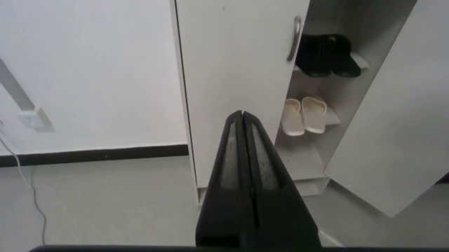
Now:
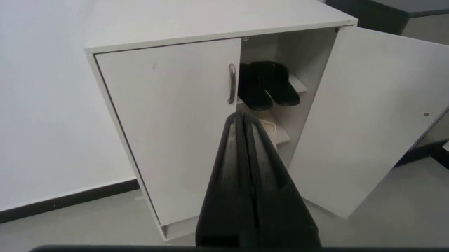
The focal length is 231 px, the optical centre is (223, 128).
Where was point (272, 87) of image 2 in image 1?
[331, 59]
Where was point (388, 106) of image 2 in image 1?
out of view
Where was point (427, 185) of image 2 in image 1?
out of view
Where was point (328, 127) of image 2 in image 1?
[387, 107]
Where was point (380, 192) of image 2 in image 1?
[435, 205]
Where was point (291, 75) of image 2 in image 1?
[353, 51]
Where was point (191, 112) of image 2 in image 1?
[250, 64]
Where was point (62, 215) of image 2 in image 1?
[111, 167]
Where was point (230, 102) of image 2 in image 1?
[288, 60]
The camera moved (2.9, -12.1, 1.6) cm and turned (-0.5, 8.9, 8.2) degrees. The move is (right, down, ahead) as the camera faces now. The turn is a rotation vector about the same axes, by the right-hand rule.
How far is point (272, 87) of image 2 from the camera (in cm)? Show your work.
Match in image 1: (331, 59)
Lens distortion: small
Without the rotation = (331, 59) rotated by (0.5, -8.9, -8.2) degrees = (280, 49)
Disparity in y = 49 − 87 = -38 px
Pixels from centre = 49 − 128 = -79 px
Depth = (focal length × move down − pixels from centre × move ahead) / disparity = (231 × (-12.1) − (-79) × 1.6) / (-38) = (-2795.1 − (-126.4)) / (-38) = -2668.7 / (-38) = 70.2 cm
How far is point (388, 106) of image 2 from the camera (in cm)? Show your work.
Match in image 1: out of view, so can't triangulate
Estimated depth ≈ 57.9 cm
